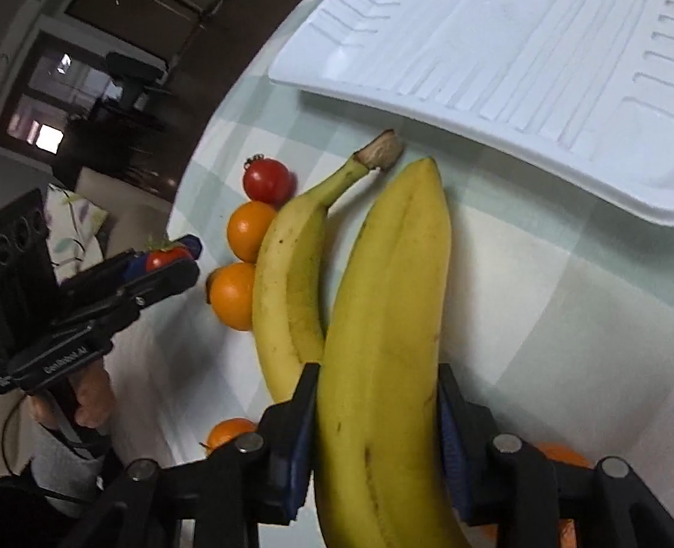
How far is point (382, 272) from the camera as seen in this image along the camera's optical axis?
109 mm

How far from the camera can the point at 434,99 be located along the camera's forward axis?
17.2cm

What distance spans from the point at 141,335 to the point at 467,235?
395mm

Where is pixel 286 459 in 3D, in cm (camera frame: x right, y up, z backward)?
(-1.3, -4.5, -8.2)

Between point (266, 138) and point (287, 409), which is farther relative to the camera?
point (266, 138)

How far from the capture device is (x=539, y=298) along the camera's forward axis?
4.46 inches

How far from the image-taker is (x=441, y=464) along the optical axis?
0.290ft

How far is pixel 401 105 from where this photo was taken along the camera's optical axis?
0.141m

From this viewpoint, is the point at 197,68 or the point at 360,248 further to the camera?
the point at 197,68

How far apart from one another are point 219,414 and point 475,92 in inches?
9.96

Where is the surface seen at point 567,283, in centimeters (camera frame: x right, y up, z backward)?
(7.7, -0.3, -10.7)

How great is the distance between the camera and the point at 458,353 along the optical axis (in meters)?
0.130

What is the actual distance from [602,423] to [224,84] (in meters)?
2.532

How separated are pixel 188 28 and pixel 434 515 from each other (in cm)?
544.9

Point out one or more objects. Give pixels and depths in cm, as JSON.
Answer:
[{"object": "outer banana", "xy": [387, 345], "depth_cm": 9.8}]

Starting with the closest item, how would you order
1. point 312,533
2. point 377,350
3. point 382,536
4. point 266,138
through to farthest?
point 382,536
point 377,350
point 312,533
point 266,138

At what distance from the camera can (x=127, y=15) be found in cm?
332.5

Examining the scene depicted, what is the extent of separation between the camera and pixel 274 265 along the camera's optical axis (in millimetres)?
173
